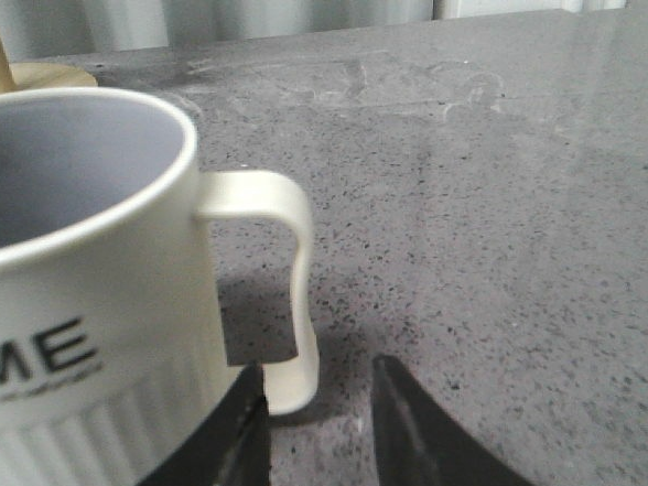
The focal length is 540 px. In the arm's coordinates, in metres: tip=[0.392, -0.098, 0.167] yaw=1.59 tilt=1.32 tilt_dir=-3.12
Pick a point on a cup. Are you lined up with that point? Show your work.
Cup: at (73, 310)
Where the gripper would land if it went straight down: below the picture
Error right in the picture ≈ -0.043 m
Error up in the picture ≈ -0.004 m
Picture right, in the arm's axes = (cos(yaw), sin(yaw)) = (cos(1.59), sin(1.59)) = (-0.019, 1.000)
Picture up, in the arm's axes = (-sin(yaw), cos(yaw)) = (-1.000, -0.019)
Move = error right × picture right + error up × picture up = -0.043 × (-0.019, 1.000) + (-0.004) × (-1.000, -0.019) = (0.005, -0.043) m
Target = tip + move = (0.392, -0.098) + (0.005, -0.043) = (0.397, -0.141) m
Distance to move = √(0.005² + (-0.043)²) = 0.043 m
Lined up (within 0.02 m)? 0.043 ≥ 0.02, so no
